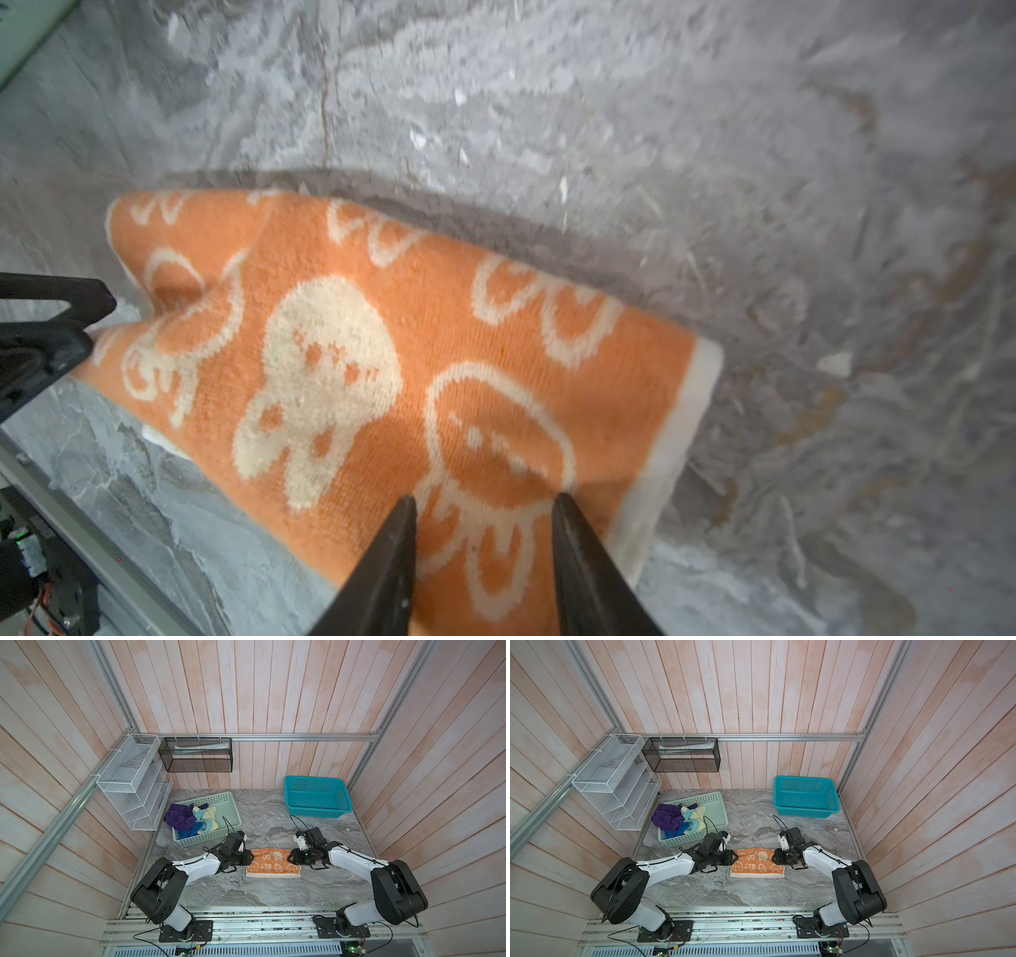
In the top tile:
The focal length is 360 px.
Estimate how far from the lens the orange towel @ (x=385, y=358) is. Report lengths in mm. The orange towel @ (x=385, y=358) sits about 111 mm away.
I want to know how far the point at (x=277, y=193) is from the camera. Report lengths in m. Maybe 0.131 m.
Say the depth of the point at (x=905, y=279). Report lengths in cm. I'd say 7.6 cm.
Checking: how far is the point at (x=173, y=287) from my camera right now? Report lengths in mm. Approximately 161 mm.
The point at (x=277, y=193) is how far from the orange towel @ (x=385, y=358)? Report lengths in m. Roughly 0.074 m in a straight line.
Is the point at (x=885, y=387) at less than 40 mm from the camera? no
